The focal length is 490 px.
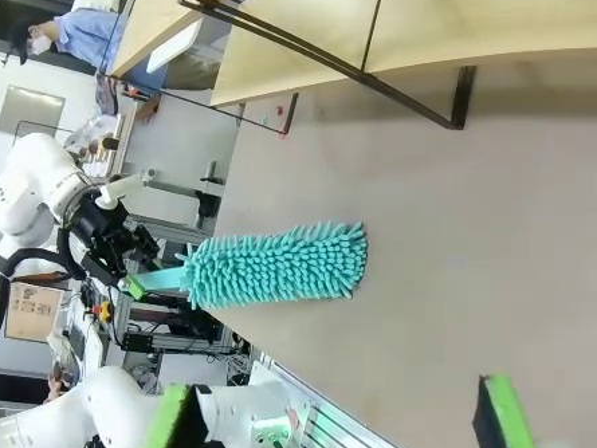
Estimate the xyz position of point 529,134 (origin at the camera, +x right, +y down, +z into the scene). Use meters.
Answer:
(0.248, -0.101, 0.481)

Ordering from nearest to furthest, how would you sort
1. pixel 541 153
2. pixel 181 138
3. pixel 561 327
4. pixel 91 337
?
pixel 561 327
pixel 541 153
pixel 91 337
pixel 181 138

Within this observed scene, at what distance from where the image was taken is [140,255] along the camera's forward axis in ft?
2.577

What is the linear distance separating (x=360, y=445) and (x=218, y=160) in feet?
8.722

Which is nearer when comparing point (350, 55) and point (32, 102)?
point (350, 55)

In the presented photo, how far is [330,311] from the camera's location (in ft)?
2.282

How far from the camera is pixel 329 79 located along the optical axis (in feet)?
1.733

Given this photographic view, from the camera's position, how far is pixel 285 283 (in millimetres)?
710

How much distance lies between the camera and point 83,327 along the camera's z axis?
6.640ft

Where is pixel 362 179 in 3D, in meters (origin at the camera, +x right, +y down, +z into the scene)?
(0.092, -0.066, 0.697)

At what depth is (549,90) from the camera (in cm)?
46.6

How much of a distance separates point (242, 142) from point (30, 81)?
302.6 centimetres

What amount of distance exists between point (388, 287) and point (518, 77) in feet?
1.010

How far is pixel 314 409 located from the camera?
884 mm

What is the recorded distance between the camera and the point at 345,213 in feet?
2.345

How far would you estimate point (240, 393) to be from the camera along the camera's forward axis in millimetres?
961

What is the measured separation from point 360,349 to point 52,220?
0.599 m

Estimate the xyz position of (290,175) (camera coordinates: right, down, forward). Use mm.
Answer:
(-15, -87, 859)

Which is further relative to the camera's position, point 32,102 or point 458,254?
point 32,102

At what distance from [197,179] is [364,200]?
2.634 metres

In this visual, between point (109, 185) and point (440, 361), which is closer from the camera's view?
point (440, 361)

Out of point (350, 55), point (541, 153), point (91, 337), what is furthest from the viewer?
point (91, 337)

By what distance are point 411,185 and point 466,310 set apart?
0.607ft
